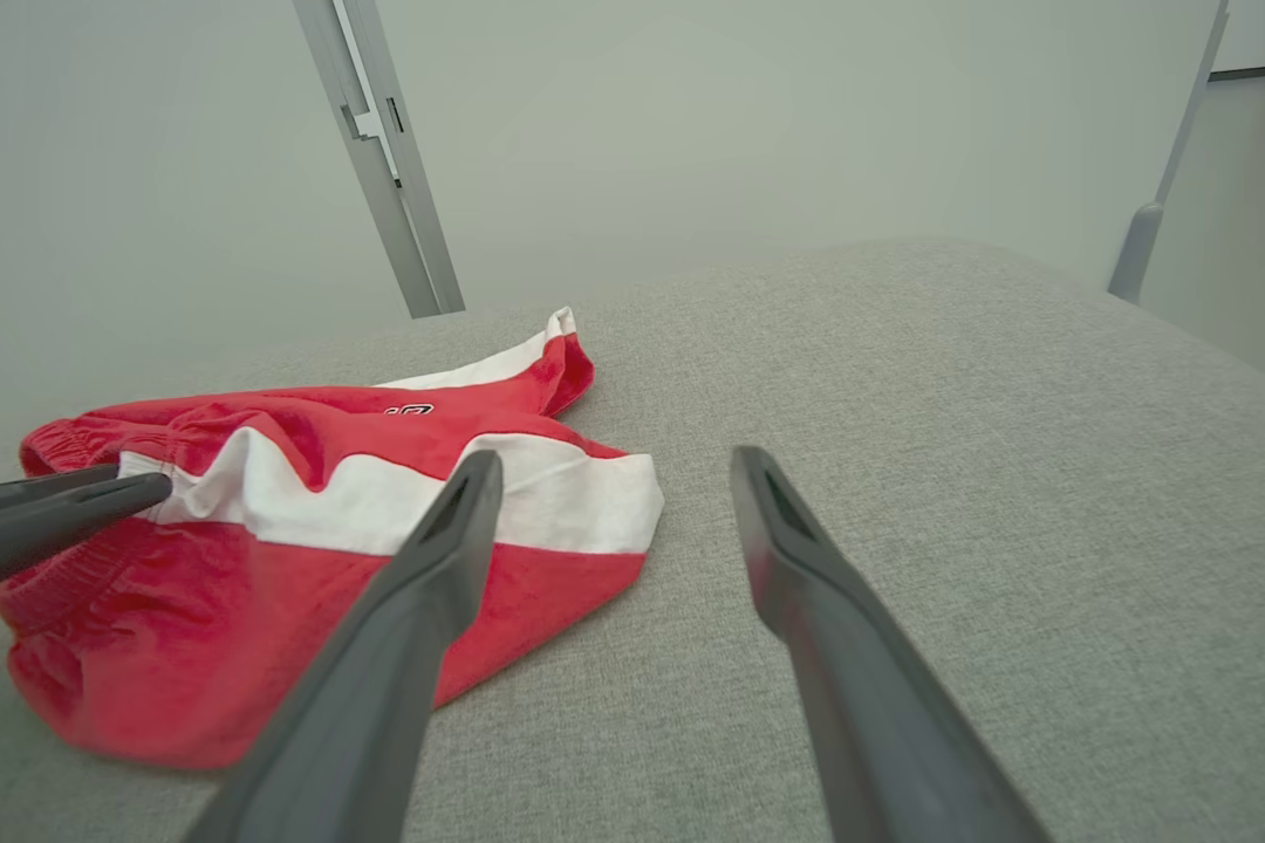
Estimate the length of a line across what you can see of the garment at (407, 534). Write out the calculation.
Real size ≈ 24.2 cm
Opposite edges: (5, 621), (658, 481)
Size in the image = sqrt((658 - 5)^2 + (621 - 481)^2) = 668 px
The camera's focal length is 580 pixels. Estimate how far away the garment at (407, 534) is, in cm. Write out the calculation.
Depth = focal length * real size / size in the image = 580 * 24.2 / 668 = 21.0 cm
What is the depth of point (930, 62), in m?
0.639
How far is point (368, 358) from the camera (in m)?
0.396
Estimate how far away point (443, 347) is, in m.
0.393
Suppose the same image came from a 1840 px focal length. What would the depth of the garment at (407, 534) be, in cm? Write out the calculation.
Depth = focal length * real size / size in the image = 1840 * 24.2 / 668 = 66.7 cm
